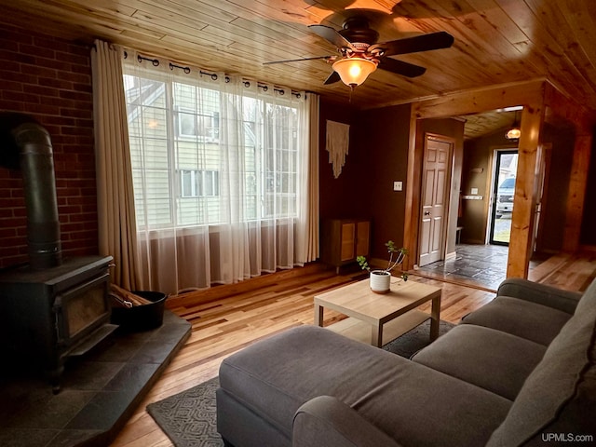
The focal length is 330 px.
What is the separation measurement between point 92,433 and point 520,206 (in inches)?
162

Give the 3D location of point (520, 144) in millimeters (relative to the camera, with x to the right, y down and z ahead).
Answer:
(2393, -848, 3572)

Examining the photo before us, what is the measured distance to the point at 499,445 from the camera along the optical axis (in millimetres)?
735

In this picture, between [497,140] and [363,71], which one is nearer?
[363,71]

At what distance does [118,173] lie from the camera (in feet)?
9.53

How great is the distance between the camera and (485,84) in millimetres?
3811

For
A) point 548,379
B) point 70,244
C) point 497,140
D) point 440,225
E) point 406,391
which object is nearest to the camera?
point 548,379

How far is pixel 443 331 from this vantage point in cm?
299

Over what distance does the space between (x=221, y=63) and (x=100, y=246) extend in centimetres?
205

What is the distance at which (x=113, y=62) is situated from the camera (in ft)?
9.18

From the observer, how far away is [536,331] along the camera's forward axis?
1.82 meters

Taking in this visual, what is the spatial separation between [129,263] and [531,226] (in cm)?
416

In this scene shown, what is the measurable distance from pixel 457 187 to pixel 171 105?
4943 millimetres

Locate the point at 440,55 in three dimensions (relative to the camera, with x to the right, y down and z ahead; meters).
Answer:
(1.26, -1.49, 2.93)

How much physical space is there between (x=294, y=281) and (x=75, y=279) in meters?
2.77

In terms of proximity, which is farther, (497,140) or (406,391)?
(497,140)

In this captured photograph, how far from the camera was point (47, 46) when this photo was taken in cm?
258

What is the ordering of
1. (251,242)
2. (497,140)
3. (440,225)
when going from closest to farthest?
1. (251,242)
2. (440,225)
3. (497,140)

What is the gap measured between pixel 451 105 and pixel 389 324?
300cm

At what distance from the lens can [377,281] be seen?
2615mm

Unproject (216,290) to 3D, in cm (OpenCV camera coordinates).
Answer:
(-92, 75, 375)

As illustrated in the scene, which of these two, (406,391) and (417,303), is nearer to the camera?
(406,391)

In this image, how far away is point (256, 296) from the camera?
383 centimetres
